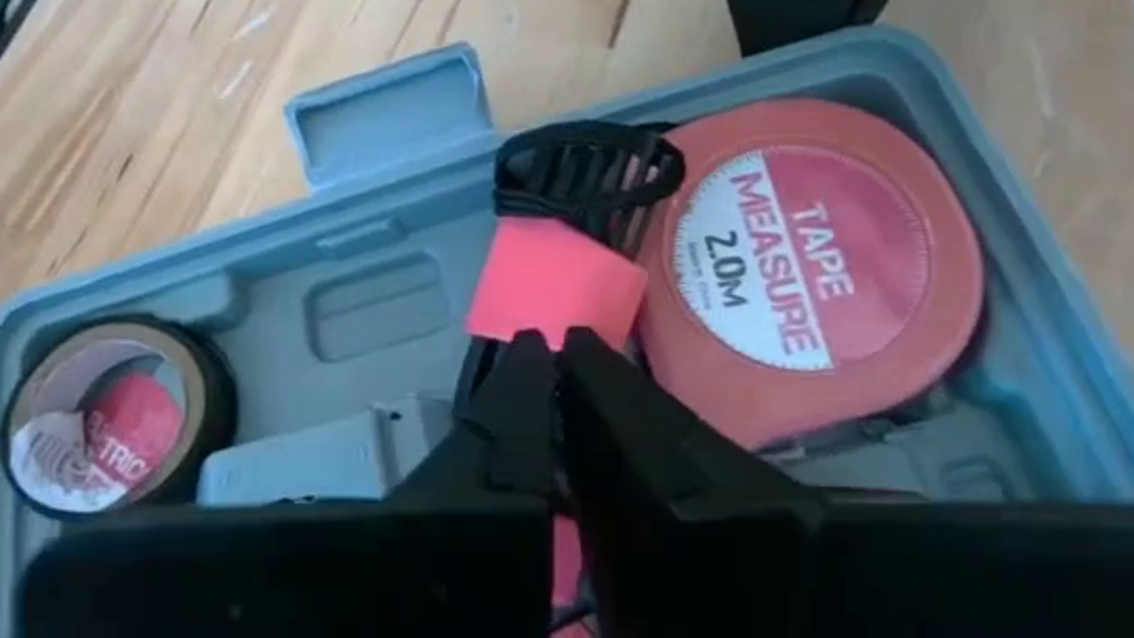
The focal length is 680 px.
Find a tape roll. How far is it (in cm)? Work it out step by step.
Pixel: (120, 413)
Edges: (2, 432), (234, 396)
Size in the image = sqrt((234 - 2)^2 + (432 - 396)^2) = 235 px
Actual size: about 4.6 cm
Depth = focal length * actual size / size in the image = 680 * 4.6 / 235 = 13.3 cm
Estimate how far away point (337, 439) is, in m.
0.122
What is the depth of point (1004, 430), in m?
0.112
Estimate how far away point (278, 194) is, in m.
0.161
